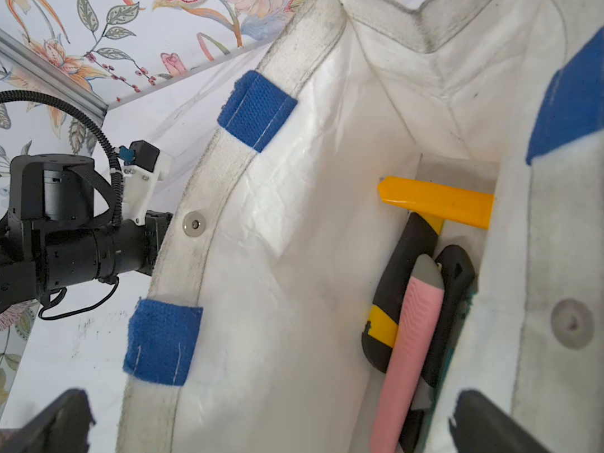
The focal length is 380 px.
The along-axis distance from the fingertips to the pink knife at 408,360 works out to 0.154 meters.
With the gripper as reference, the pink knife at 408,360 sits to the right.
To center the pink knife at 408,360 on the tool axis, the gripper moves 0.109 meters right and 0.153 meters down.
